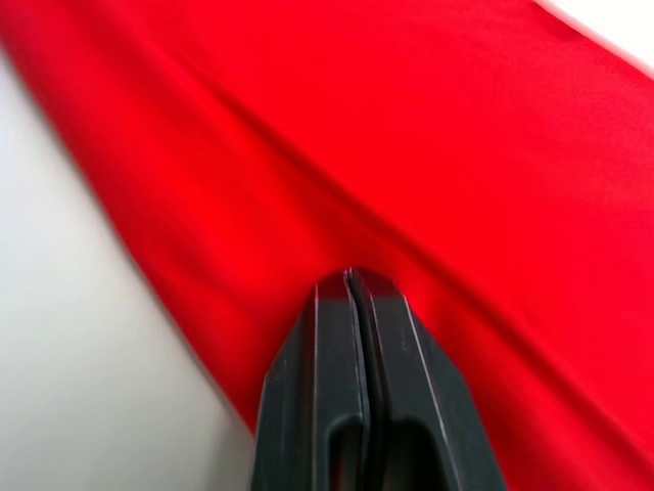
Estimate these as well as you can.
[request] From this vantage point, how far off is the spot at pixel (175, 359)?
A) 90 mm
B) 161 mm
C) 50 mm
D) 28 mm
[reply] A) 90 mm
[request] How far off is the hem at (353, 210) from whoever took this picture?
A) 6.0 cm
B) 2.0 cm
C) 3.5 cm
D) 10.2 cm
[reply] D) 10.2 cm
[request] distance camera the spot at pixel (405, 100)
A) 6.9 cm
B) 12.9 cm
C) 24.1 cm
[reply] B) 12.9 cm
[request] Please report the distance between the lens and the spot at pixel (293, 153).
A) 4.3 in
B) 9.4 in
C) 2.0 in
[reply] A) 4.3 in
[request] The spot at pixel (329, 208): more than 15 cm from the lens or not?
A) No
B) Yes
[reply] A) No
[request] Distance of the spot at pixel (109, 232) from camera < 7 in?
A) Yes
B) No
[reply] A) Yes
